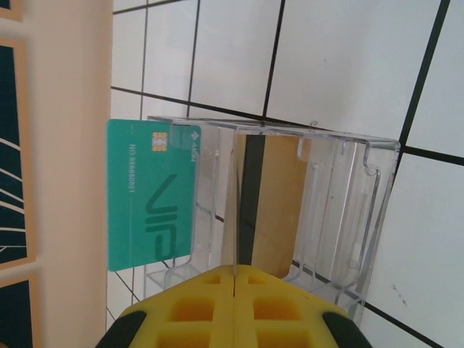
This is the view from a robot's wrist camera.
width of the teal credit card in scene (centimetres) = 5.0
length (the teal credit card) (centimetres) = 8.6
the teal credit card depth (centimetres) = 16.1
